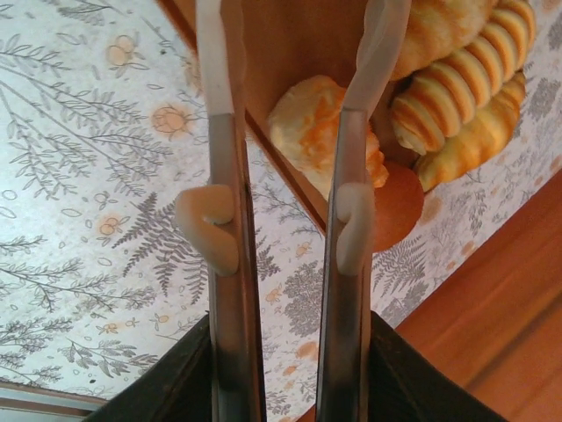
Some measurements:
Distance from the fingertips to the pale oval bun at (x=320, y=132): 146 mm.
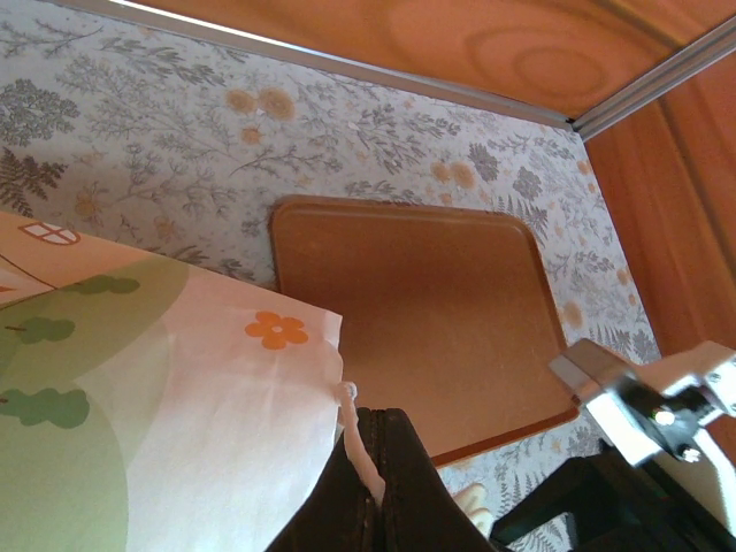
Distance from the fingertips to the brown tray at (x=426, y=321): 388 mm.
